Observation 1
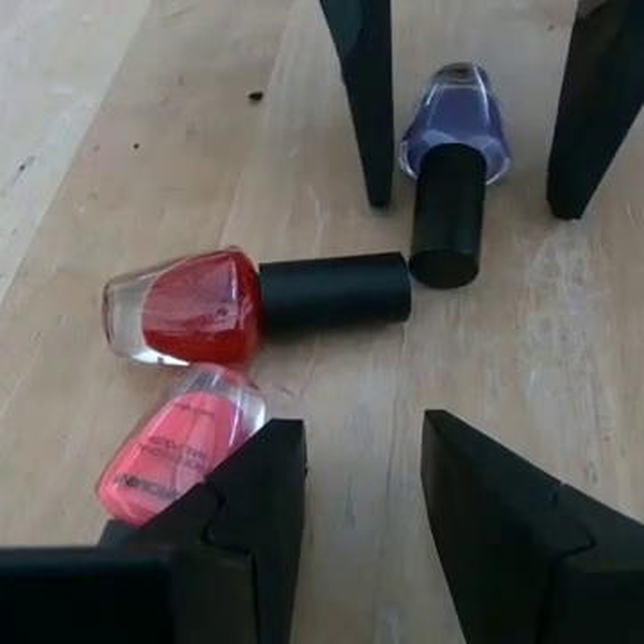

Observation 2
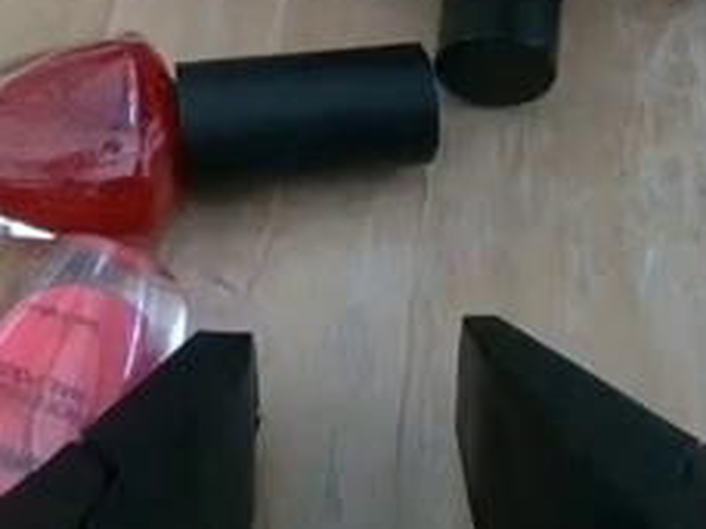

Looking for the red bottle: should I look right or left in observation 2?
left
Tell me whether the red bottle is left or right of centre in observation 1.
left
